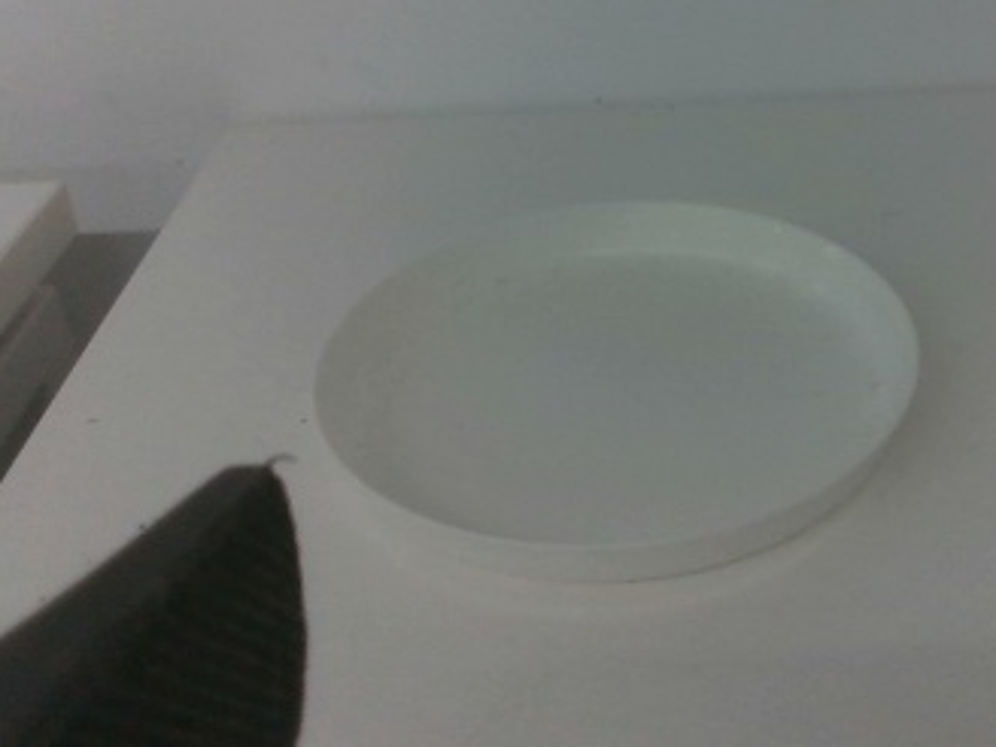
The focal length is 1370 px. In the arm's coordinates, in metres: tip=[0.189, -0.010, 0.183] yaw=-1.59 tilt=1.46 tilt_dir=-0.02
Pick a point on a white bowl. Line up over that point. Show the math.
White bowl: pixel (617, 384)
Where the gripper would land: below the image
Error right in the image: about -0.025 m
Error up in the image: about 0.264 m
Image right, in the arm's axes = (cos(yaw), sin(yaw)) = (cos(-1.59), sin(-1.59)) = (-0.019, -1.000)
Image up, in the arm's axes = (-sin(yaw), cos(yaw)) = (1.000, -0.019)
Move = error right * image right + error up * image up = -0.025 * (-0.019, -1.000) + 0.264 * (1.000, -0.019) = (0.264, 0.020) m
Target = tip + move = (0.189, -0.010) + (0.264, 0.020) = (0.453, 0.010) m
Distance to move = sqrt(0.264^2 + 0.020^2) = 0.265 m
Lined up before the move (within 0.02 m)? 0.265 >= 0.02, so no
